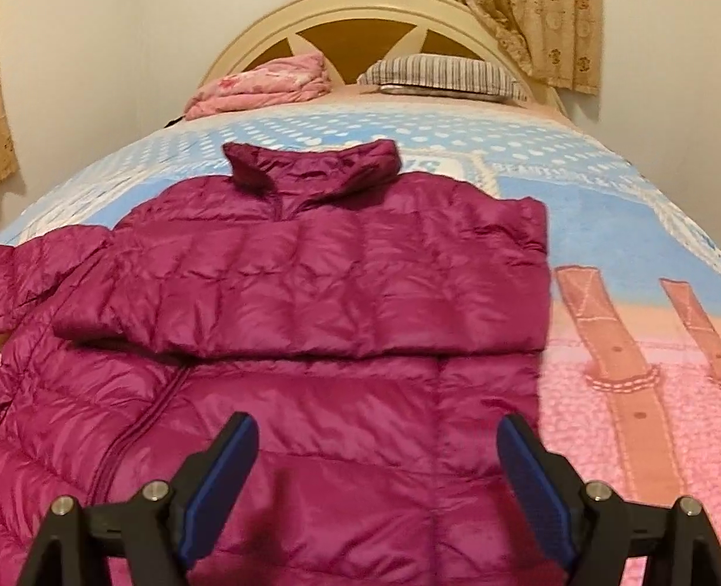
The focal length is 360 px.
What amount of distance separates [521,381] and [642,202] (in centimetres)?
46.5

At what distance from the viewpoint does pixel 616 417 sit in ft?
0.50

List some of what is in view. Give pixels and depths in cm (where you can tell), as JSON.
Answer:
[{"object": "magenta quilted puffer jacket", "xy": [326, 297], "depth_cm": 20.8}, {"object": "striped pillow", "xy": [443, 74], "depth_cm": 115.9}, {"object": "cream headboard", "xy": [373, 16], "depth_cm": 129.6}, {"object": "folded pink quilt", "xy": [267, 83], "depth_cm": 119.4}, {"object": "bed", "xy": [707, 391]}]

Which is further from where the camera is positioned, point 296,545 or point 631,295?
point 631,295

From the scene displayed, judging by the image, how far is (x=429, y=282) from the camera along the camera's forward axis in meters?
0.22

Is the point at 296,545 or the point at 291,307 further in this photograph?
the point at 291,307

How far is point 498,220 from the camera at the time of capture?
0.890 ft

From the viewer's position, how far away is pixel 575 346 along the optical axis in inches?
7.88

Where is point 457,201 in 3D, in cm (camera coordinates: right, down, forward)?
(8.9, -8.6, 32.0)

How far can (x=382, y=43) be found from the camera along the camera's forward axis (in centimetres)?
137.6

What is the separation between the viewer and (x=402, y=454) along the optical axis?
0.467ft

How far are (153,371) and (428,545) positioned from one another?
0.562ft

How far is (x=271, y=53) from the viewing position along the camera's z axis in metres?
1.48

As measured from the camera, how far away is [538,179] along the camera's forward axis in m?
0.45

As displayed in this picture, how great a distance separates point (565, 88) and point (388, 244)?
5.598 ft

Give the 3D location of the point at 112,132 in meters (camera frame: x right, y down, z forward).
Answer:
(-1.505, -1.012, 1.655)

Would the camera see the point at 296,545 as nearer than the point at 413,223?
Yes

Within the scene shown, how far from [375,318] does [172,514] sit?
5.96 inches
